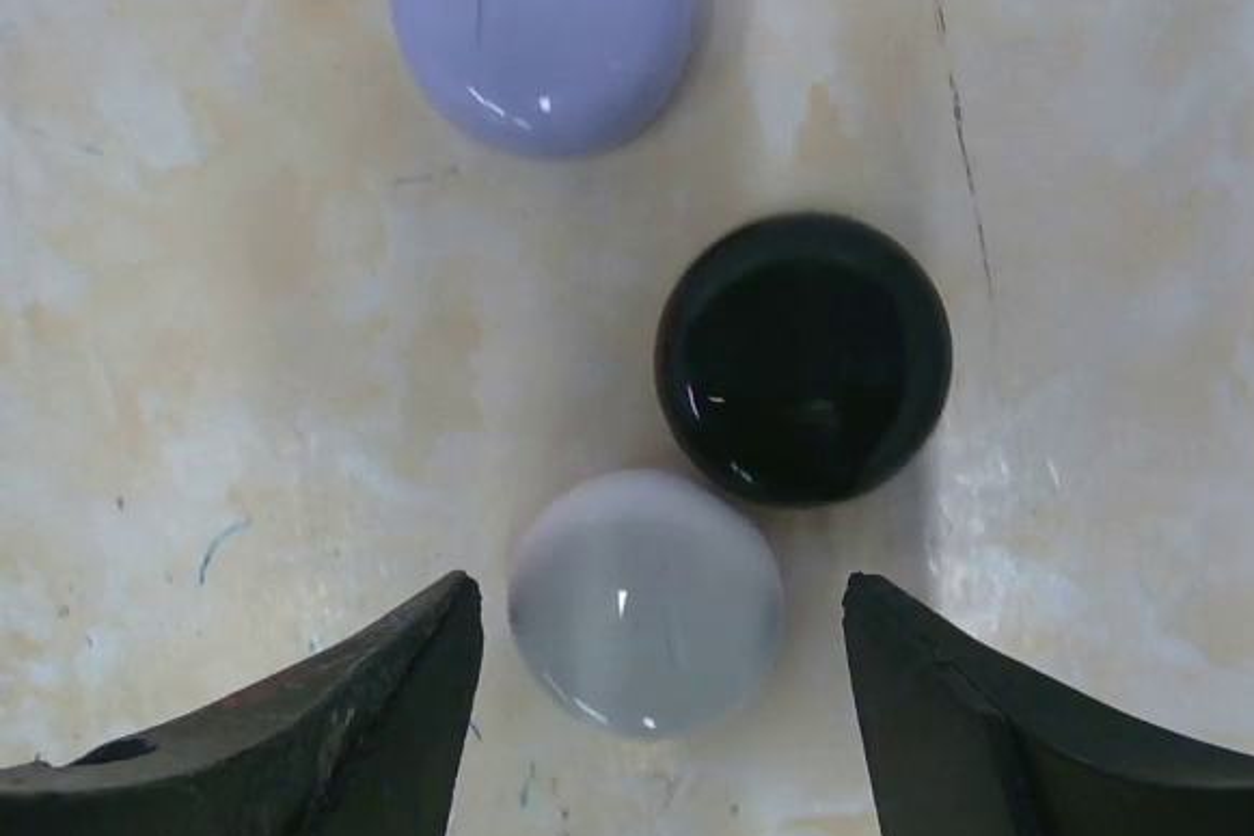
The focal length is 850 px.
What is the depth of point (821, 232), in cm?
13.2
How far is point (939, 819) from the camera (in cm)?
9.5
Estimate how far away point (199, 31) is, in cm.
15.5
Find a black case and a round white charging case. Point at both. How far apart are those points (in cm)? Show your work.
Black case: at (803, 359), depth ≈ 13.4 cm
Round white charging case: at (644, 601), depth ≈ 14.5 cm
Difference across the image ≈ 4.8 cm
Depth difference = 14.5 - 13.4 = 1.1 cm
Total distance = √(difference across the image² + depth difference²) = √(4.8² + 1.1²) = 4.9 cm
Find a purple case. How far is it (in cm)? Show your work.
Pixel: (549, 46)
Edge pixels: (402, 52), (691, 52)
Span in pixels = 691 - 402 = 289 px
True span ≈ 4.7 cm
Distance = focal length · true span / span in pixels = 850 · 4.7 / 289 = 13.8 cm
